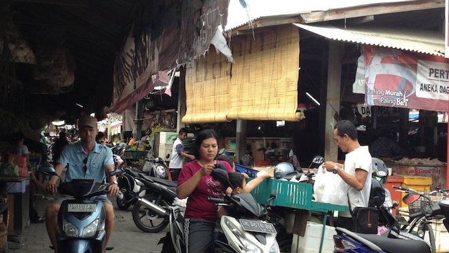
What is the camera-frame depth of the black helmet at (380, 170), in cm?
751.2
